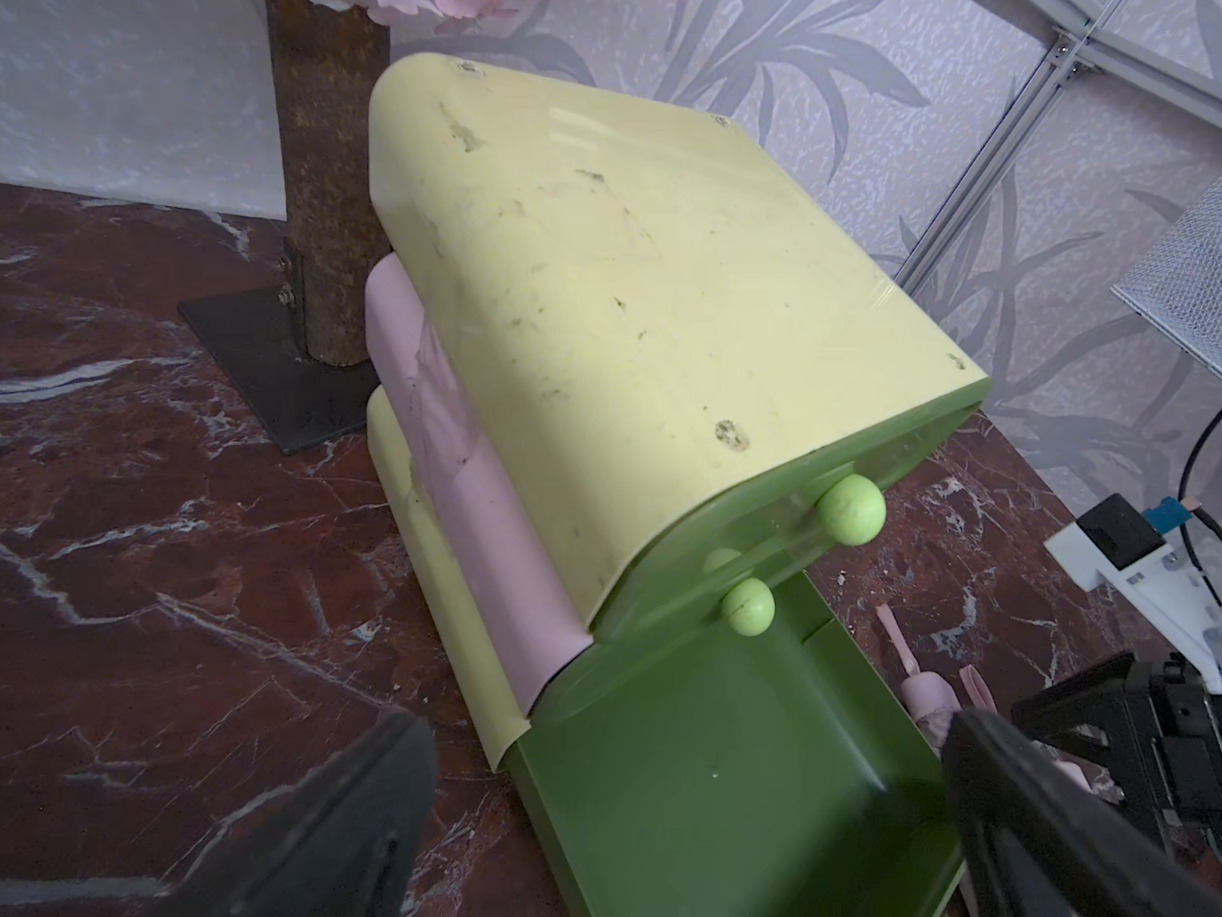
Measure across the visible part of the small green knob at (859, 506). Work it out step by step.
Actual size ≈ 2.2 cm
Endpoints: (828, 533), (879, 490)
Size in pixels = sqrt((879 - 828)^2 + (533 - 490)^2) = 67 px
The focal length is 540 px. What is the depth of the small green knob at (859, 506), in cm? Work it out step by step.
Distance from the camera = focal length * actual size / size in pixels = 540 * 2.2 / 67 = 17.7 cm
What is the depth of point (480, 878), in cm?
23.5
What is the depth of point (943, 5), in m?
0.599
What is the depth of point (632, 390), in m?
0.135
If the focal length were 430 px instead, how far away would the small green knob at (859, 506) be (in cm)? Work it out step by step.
Distance from the camera = focal length * actual size / size in pixels = 430 * 2.2 / 67 = 14.1 cm
